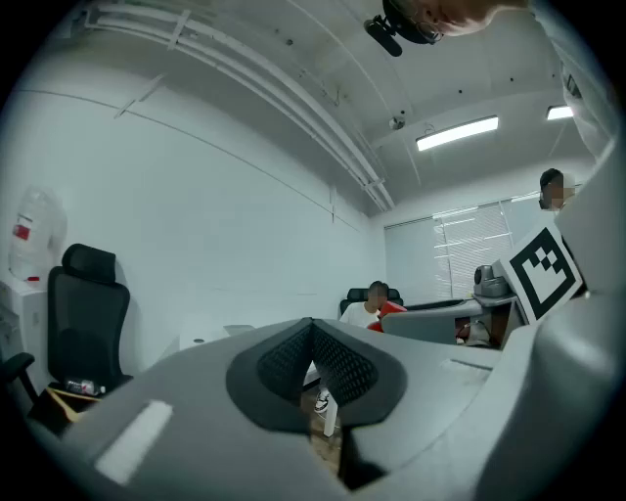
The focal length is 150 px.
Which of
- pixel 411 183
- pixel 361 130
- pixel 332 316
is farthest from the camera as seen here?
pixel 411 183

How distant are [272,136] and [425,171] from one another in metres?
3.074

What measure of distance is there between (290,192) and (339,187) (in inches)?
46.35

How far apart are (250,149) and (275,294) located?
4.507ft

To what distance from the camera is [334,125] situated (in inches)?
51.86

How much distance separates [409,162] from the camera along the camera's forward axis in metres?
2.670

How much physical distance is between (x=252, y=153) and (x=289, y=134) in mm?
760

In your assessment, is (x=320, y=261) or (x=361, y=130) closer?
(x=320, y=261)

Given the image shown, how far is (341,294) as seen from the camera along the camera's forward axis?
192.5 centimetres

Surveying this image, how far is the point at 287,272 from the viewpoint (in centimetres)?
132.7

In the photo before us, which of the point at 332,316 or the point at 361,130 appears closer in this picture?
the point at 332,316

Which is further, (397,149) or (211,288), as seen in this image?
(397,149)

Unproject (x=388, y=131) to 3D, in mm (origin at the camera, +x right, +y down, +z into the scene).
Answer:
(1386, -2153, 2139)

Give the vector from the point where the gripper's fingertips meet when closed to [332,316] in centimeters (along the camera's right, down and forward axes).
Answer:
(21.5, 79.0, 159.2)

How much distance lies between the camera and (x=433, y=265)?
2118mm

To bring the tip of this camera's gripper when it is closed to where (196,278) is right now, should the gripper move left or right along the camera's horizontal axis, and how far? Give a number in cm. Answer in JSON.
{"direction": "left", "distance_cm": 75.2}

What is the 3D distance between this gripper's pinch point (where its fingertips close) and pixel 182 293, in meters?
1.024

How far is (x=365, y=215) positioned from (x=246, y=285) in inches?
106.73

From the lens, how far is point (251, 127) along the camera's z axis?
122.7cm

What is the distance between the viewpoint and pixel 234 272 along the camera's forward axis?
0.978 metres

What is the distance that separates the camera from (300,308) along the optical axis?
4.516ft

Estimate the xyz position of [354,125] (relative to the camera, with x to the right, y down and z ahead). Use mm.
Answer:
(594, -1782, 1751)

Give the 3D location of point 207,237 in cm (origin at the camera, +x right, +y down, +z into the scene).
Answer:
(-71.7, -7.1, 87.4)

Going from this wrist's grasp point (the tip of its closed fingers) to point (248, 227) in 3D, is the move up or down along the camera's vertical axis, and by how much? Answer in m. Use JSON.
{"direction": "up", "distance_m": 0.216}

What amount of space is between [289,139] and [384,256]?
254.4cm

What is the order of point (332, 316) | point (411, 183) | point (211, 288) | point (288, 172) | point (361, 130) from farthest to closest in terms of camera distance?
point (411, 183) > point (361, 130) > point (332, 316) > point (288, 172) > point (211, 288)

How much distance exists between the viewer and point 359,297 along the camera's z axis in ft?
5.771
